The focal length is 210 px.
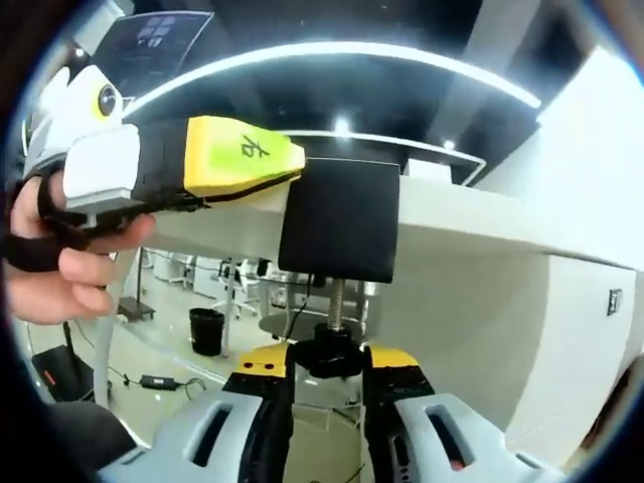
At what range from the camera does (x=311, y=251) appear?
83 millimetres

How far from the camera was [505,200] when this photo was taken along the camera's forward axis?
80 mm

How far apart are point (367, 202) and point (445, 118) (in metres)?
3.260

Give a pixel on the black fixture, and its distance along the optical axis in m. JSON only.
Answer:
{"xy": [340, 221], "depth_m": 0.083}

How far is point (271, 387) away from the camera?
6.4 cm

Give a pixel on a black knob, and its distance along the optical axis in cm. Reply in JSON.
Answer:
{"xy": [327, 347], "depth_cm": 9.4}

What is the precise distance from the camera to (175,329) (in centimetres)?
125.0

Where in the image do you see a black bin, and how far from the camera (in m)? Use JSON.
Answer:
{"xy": [204, 330], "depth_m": 1.083}

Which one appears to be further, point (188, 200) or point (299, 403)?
point (299, 403)

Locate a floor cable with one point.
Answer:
(161, 380)

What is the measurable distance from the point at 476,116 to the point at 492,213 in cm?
326.0

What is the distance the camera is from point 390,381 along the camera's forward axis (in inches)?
2.69

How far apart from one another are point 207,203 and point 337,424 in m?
1.006

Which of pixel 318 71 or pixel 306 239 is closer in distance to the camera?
pixel 306 239

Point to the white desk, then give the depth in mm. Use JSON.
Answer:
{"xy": [483, 231], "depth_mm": 82}

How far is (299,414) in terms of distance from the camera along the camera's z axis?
722 millimetres

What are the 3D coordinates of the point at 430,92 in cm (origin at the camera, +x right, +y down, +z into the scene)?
(124.7, -191.5, 197.4)

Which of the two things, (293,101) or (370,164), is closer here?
(370,164)

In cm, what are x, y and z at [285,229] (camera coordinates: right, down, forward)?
(-1.9, -0.5, 8.5)

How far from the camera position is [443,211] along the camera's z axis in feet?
0.279

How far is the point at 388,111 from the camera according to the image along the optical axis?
250.3cm

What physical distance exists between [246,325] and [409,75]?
10.879ft
